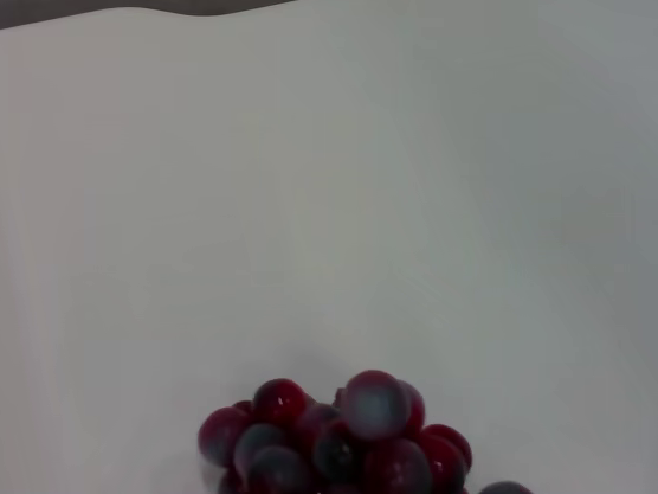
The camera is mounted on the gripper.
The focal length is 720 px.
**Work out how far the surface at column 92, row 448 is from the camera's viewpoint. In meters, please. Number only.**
0.247

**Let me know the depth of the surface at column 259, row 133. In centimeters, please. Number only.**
34.4

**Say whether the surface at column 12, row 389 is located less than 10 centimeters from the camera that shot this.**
No.

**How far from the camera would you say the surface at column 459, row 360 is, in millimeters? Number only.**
275

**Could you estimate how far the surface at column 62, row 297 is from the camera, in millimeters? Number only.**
283

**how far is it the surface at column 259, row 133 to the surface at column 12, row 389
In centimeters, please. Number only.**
15.8

